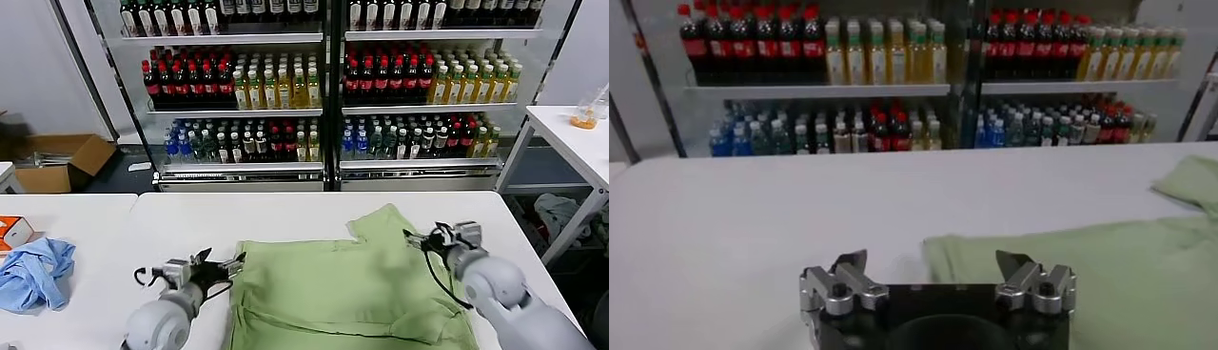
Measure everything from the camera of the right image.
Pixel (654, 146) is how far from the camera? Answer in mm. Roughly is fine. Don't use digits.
one thousand seven hundred nine millimetres
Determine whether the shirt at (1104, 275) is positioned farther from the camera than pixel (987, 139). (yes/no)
no
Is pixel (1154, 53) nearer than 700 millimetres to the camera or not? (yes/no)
no
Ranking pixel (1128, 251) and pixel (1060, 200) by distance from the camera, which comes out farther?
pixel (1060, 200)
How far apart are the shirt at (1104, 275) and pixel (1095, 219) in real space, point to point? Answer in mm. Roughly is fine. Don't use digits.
eighty-nine millimetres
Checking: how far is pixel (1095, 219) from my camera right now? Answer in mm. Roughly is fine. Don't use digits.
three hundred fifty-seven millimetres
